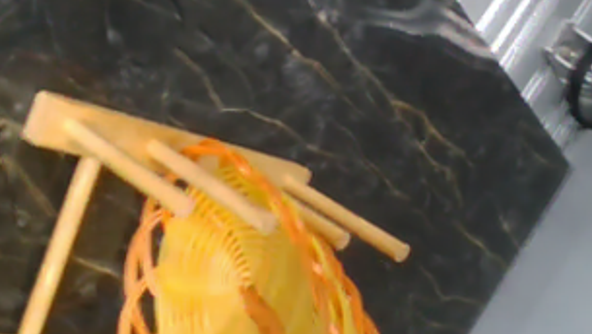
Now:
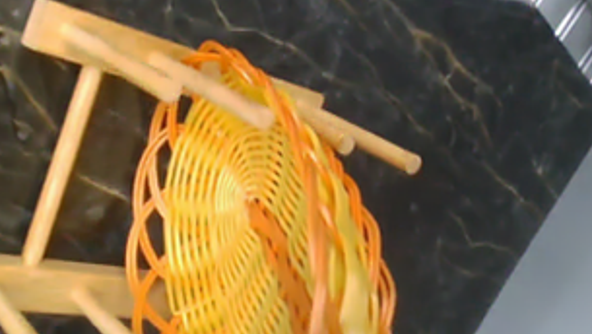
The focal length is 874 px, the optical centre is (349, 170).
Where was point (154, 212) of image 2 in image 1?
[146, 291]
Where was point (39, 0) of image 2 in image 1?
[41, 96]
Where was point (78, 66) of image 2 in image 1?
[77, 157]
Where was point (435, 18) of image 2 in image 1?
[414, 89]
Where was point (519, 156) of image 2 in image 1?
[487, 213]
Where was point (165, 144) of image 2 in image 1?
[159, 224]
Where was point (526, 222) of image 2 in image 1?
[493, 274]
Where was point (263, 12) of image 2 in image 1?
[253, 92]
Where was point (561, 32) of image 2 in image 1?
[527, 93]
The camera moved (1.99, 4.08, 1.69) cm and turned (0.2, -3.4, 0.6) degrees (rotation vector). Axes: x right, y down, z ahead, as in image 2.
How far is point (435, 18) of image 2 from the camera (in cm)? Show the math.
Match in image 1: (414, 89)
Lens distortion: small
Without the rotation = (414, 89) rotated by (-0.2, 3.4, -0.6) degrees = (466, 91)
Disparity in y = 91 - 18 = 73 px
Pixels from centre = 91 - 170 = -79 px
Depth = (focal length * move down - pixels from centre * move ahead) / disparity = (874 * 4.08 - (-79) * 1.69) / 73 = (3565.92 - (-133.51)) / 73 = 3699.43 / 73 = 50.7 cm
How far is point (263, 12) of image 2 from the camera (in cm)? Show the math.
Match in image 1: (253, 92)
Lens distortion: small
Without the rotation = (253, 92) rotated by (-0.2, 3.4, -0.6) degrees = (304, 96)
Disparity in y = 96 - 12 = 84 px
Pixels from centre = 96 - 170 = -74 px
Depth = (focal length * move down - pixels from centre * move ahead) / disparity = (874 * 4.08 - (-74) * 1.69) / 84 = (3565.92 - (-125.06)) / 84 = 3690.98 / 84 = 43.9 cm
